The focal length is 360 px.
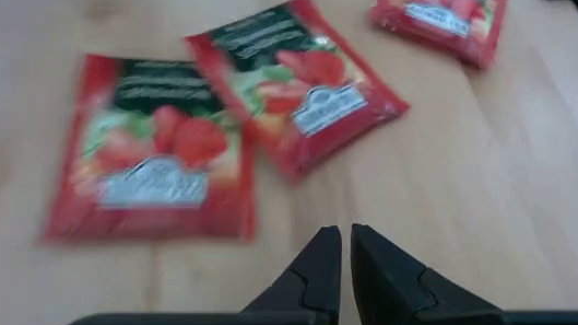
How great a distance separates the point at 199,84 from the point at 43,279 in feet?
0.280

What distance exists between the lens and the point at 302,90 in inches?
5.82

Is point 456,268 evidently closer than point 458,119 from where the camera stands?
Yes

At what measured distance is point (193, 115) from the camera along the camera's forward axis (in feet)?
0.454

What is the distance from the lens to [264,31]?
0.165m

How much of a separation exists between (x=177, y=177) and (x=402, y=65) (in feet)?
0.370

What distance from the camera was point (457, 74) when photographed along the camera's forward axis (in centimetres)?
16.5

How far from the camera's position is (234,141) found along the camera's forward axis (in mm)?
135

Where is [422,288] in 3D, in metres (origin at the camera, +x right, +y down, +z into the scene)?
(0.025, 0.024, 0.064)

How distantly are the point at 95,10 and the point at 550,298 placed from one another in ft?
0.722

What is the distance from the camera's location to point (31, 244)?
0.115 m

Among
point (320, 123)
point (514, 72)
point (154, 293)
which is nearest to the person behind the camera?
point (154, 293)

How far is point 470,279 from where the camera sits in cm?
11.8

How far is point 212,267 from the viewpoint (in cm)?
11.4

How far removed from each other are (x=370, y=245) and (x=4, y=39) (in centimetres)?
17.1

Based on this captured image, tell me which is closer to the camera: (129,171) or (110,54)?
(129,171)

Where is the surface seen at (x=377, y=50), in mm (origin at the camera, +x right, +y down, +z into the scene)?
(43, -53, 168)

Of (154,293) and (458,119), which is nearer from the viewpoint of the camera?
(154,293)

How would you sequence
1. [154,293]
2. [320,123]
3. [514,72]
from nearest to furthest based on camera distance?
[154,293] < [320,123] < [514,72]

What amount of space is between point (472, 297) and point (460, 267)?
6.6 centimetres

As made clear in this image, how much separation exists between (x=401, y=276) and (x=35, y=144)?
0.438 ft

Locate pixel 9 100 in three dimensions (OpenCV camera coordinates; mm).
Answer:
(-107, -24, 141)

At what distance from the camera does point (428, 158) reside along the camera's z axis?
141 millimetres
